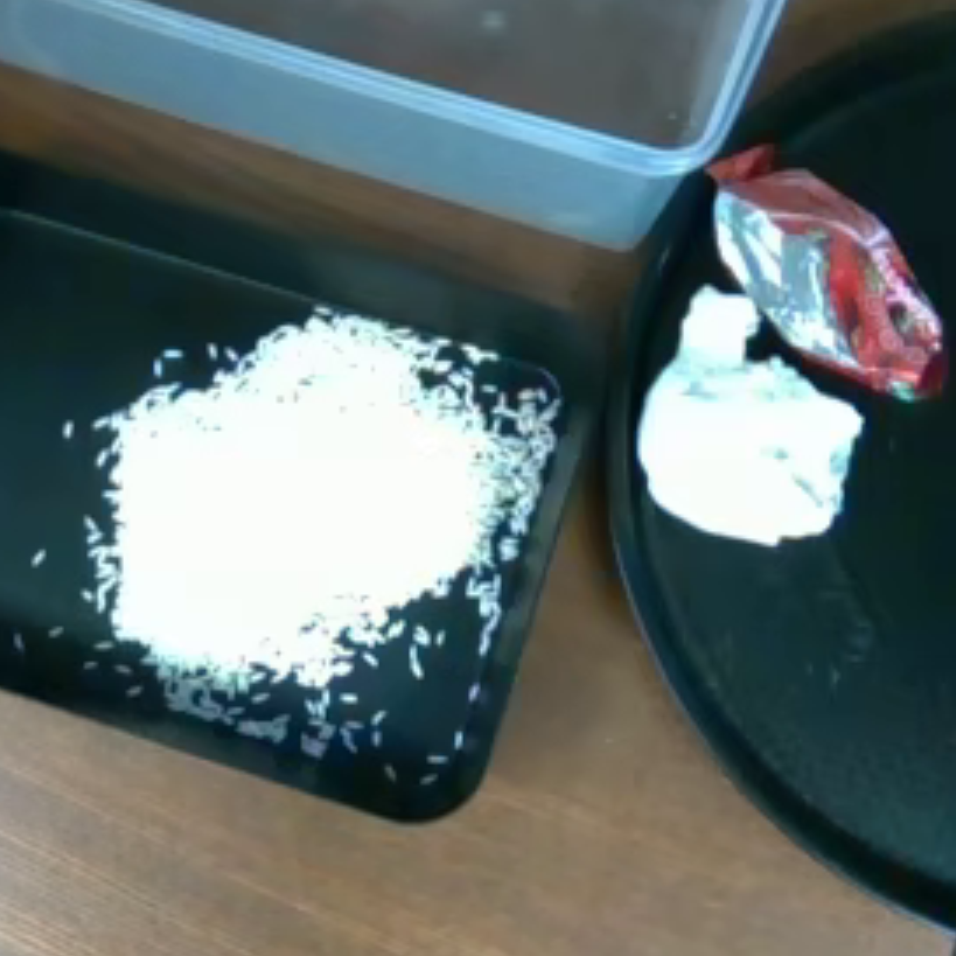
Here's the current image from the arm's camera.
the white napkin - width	3 in
